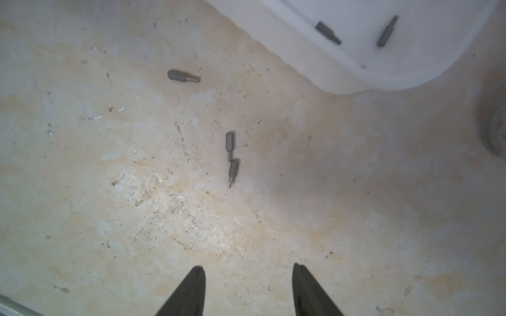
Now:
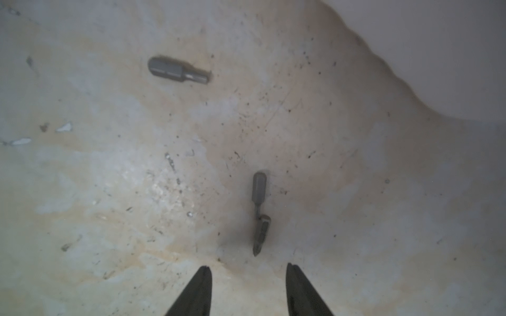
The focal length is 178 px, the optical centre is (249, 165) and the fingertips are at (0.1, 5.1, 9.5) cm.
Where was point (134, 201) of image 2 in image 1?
[156, 152]
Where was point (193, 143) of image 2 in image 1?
[190, 116]
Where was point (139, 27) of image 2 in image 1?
[163, 56]
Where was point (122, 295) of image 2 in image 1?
[146, 217]
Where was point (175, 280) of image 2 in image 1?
[180, 207]
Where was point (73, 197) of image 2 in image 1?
[122, 150]
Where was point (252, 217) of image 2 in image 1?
[227, 161]
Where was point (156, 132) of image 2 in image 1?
[170, 110]
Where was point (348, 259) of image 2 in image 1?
[292, 192]
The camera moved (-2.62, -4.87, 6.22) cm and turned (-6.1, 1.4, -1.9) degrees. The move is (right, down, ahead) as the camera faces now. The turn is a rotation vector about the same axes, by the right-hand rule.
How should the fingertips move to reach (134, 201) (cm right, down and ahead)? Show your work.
Match in image 1: (156, 152)
Lens distortion: small
Without the rotation = (156, 152) rotated by (6.1, -1.4, 1.9) degrees = (150, 129)
Shift in y = 129 − 201 = -72 px
Pixels from centre = 129 − 165 = -36 px
Depth = (focal length × move down − pixels from centre × move ahead) / shift = (178 × (-4.87) − (-36) × 6.22) / (-72) = (-866.86 − (-223.92)) / (-72) = -642.94 / (-72) = 8.9 cm
Right of the camera = (x − centre x) × depth / focal length = (134 − 249) × 8.9 / 178 = -5.8 cm
Down from the camera = (y − centre y) × depth / focal length = (201 − 165) × 8.9 / 178 = 1.8 cm
From the fingertips = (right, down, depth) − fingertips = (-5.8, 1.8, 8.9) − (0.1, 5.1, 9.5) = (-5.9, -3.3, -0.6) cm
Would closing now pinch that exact spot? no
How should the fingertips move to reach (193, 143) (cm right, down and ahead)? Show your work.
Match in image 1: (190, 116)
Lens distortion: small, but non-square pixels can throw off triangulation
Depth by eye ≈ 9.0 cm
Right of the camera = (x − centre x) × depth / focal length = (193 − 249) × 9.0 / 178 = -2.8 cm
Down from the camera = (y − centre y) × depth / focal length = (143 − 165) × 9.0 / 178 = -1.1 cm
From the fingertips = (right, down, depth) − fingertips = (-2.8, -1.1, 9.0) − (0.1, 5.1, 9.5) = (-2.9, -6.2, -0.5) cm
Would closing now pinch that exact spot? no
